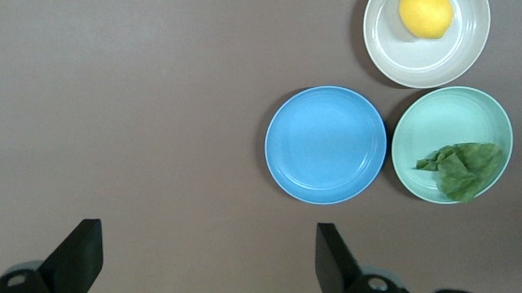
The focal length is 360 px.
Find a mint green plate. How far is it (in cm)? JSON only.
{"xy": [453, 115], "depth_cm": 59.7}
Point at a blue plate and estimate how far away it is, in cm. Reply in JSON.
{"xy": [326, 136], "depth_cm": 60.3}
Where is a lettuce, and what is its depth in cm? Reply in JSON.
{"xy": [468, 167], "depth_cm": 59.6}
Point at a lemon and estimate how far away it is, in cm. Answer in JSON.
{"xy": [426, 12], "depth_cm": 51.3}
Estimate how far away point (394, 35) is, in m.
0.573
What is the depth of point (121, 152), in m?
0.612
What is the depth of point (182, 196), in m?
0.624
